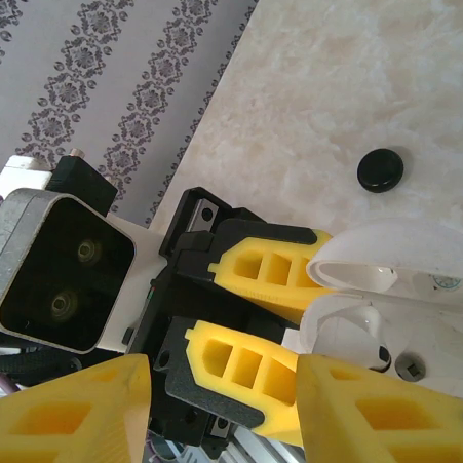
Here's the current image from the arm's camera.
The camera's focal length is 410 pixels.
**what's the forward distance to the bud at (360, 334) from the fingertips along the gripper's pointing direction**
1.1 cm

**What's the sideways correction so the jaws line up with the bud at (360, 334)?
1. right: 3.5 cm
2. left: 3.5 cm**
1.

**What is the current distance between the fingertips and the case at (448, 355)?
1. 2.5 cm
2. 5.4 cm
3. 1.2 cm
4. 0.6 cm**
2.

